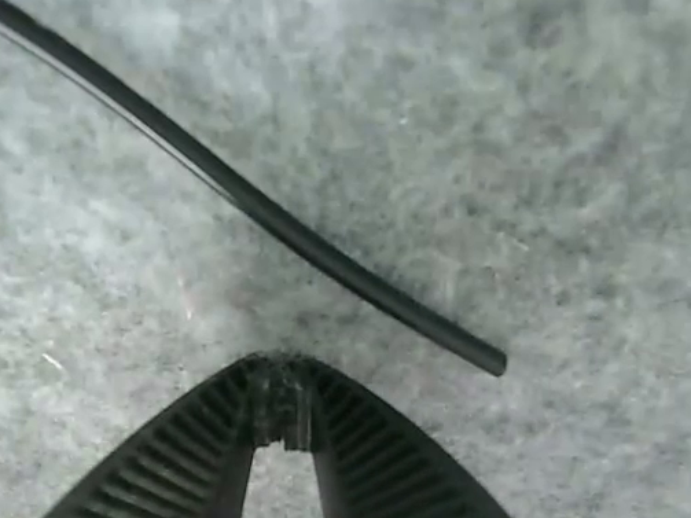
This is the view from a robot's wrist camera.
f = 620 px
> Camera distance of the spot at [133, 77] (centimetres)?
roughly 11.3 cm
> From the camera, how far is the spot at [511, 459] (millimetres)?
roughly 149 mm
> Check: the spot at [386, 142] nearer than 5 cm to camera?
no
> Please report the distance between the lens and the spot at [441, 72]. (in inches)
roughly 4.4 in
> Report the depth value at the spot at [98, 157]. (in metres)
roughly 0.119 m
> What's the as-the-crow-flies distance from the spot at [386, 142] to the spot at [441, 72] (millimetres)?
roughly 16 mm
